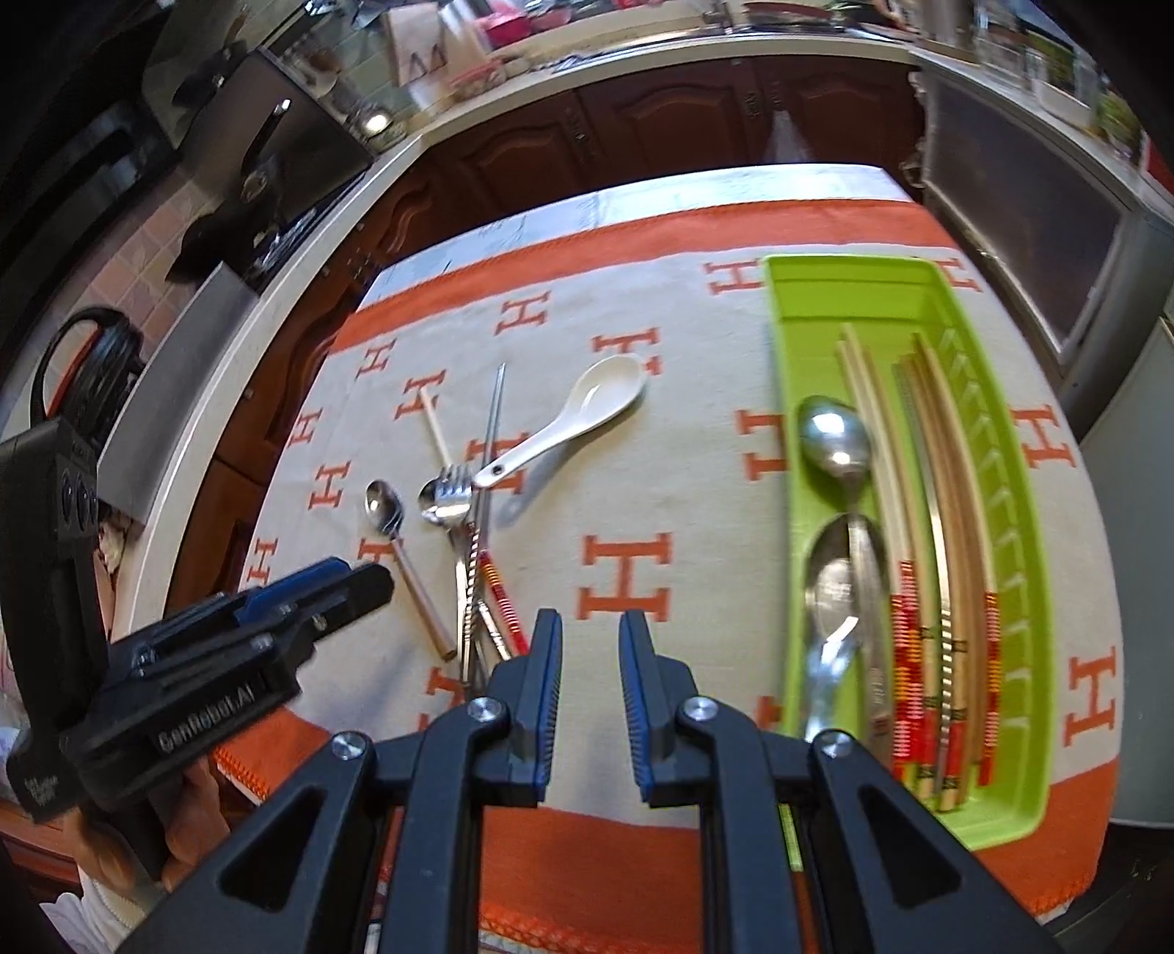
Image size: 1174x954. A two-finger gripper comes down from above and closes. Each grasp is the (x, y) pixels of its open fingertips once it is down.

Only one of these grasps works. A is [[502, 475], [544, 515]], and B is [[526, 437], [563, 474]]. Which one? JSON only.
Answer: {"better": "B", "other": "off_balance"}

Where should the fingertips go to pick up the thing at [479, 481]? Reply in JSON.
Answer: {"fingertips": [[544, 418], [586, 452]]}

